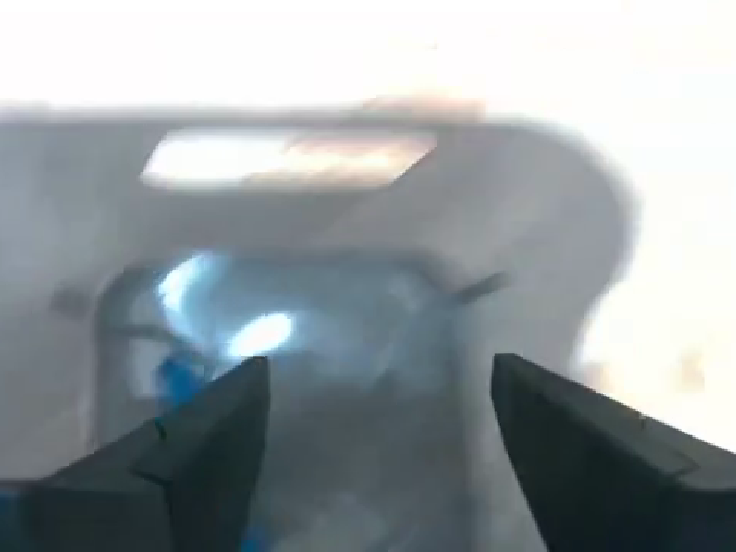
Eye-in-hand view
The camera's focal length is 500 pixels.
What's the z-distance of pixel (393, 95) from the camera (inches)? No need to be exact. Depth: 7 in.
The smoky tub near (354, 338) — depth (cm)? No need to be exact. I'd estimate 17 cm.
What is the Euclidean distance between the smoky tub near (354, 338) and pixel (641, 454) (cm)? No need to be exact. Roughly 11 cm in a straight line.
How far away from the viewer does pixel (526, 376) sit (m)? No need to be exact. About 0.09 m from the camera.
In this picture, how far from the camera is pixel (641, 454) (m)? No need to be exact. Roughly 0.06 m.
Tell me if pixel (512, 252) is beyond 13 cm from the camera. Yes.
